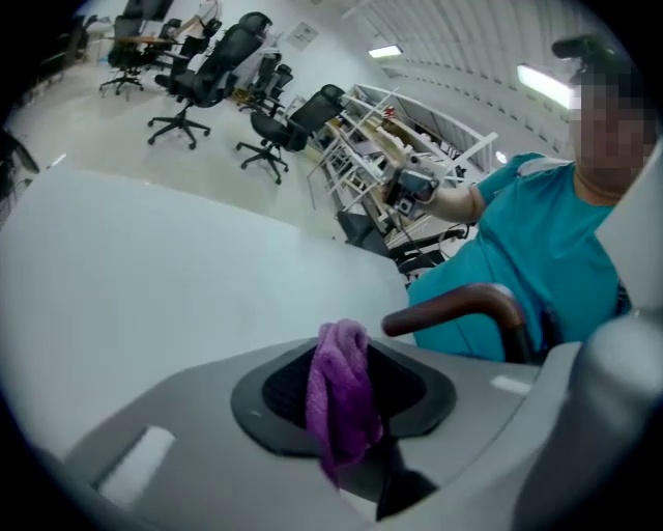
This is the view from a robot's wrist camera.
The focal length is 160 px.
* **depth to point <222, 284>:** 14.2 cm.
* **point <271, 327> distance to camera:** 16.0 cm.
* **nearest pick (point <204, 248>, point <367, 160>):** Point <204, 248>.
